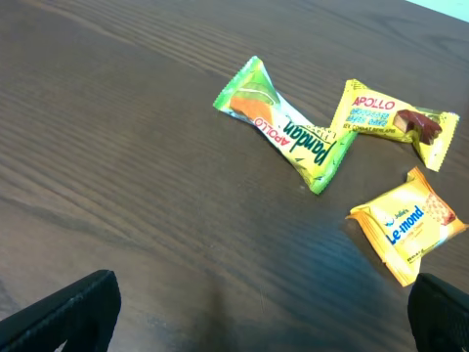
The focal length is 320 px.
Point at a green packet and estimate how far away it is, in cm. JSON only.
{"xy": [313, 146], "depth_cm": 24.0}
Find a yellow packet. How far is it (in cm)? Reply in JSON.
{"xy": [408, 221], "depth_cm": 21.8}
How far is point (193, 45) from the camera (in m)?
0.343
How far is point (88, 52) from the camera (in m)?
0.308
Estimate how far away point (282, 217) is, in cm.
23.4
